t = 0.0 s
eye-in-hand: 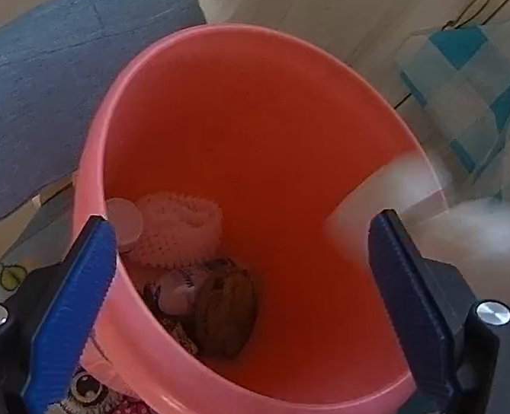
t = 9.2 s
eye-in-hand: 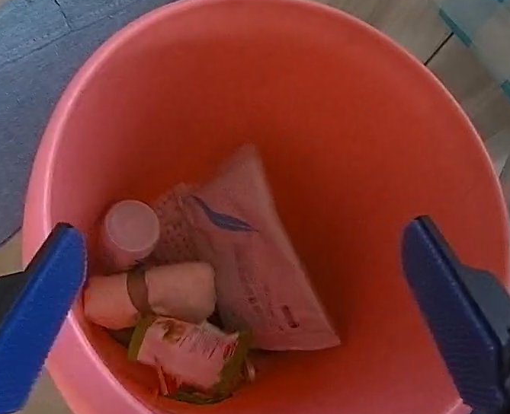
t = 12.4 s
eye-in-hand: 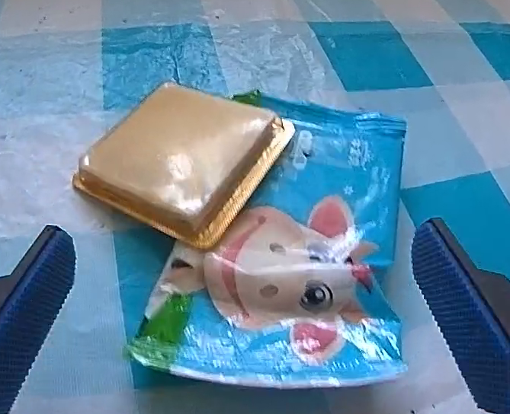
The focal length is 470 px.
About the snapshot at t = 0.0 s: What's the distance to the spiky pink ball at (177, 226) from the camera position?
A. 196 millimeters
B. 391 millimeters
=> B
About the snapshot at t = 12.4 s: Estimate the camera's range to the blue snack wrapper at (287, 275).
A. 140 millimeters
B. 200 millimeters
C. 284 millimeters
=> A
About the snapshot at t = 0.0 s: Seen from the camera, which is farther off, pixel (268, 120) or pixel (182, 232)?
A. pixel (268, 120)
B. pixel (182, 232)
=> B
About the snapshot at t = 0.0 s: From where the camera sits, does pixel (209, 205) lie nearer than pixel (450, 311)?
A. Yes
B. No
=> B
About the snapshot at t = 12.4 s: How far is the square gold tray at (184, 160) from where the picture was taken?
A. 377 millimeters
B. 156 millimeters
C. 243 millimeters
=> B
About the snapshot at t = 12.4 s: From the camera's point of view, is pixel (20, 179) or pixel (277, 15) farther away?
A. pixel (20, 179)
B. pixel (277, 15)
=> B
